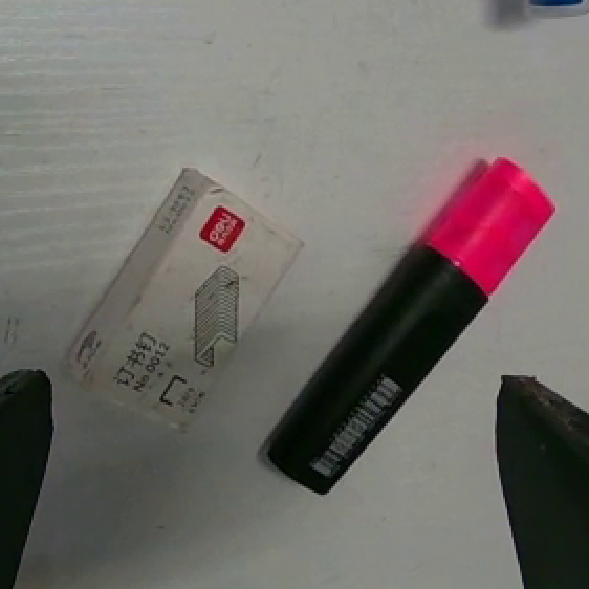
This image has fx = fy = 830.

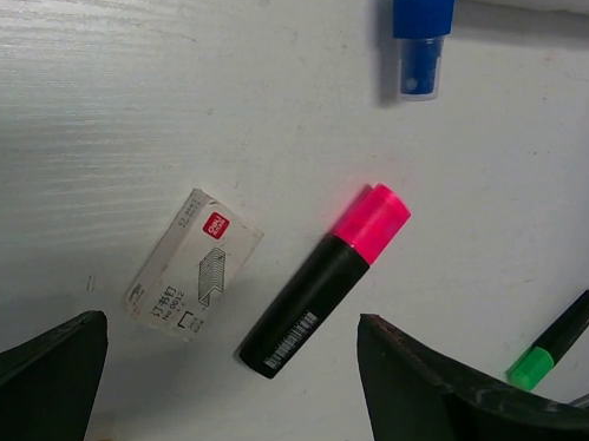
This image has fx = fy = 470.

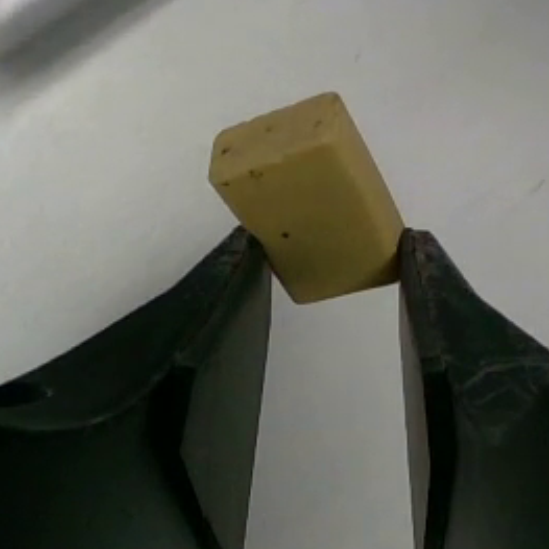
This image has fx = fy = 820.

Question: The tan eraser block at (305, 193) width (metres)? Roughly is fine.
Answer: 0.02 meters

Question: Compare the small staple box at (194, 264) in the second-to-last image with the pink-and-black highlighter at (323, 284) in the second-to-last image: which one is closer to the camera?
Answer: the small staple box

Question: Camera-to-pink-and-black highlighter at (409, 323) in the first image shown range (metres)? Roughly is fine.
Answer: 0.22 meters

